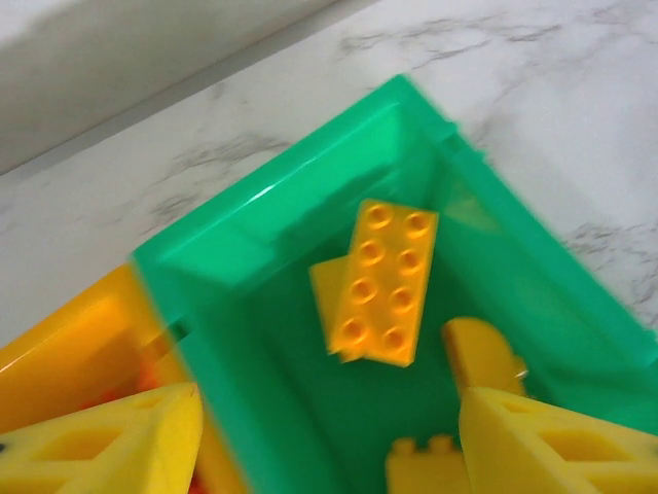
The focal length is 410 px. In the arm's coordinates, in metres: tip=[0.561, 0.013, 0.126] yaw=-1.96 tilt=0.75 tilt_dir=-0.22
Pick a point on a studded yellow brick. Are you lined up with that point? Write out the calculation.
Studded yellow brick: pixel (382, 283)
Where the gripper would land if it went straight down: (367, 392)
Offset right in the image ~ 0.011 m
Offset up in the image ~ 0.042 m
Image right, in the arm's axes = (cos(yaw), sin(yaw)) = (cos(-1.96), sin(-1.96)) = (-0.379, -0.925)
Image up, in the arm's axes = (-sin(yaw), cos(yaw)) = (0.925, -0.379)
Move = offset right * image right + offset up * image up = 0.011 * (-0.379, -0.925) + 0.042 * (0.925, -0.379) = (0.035, -0.026) m
Target = tip + move = (0.561, 0.013) + (0.035, -0.026) = (0.596, -0.013) m
Distance to move = sqrt(0.035**2 + (-0.026)**2) = 0.044 m
Lined up (within 0.02 m)? 0.044 >= 0.02, so no
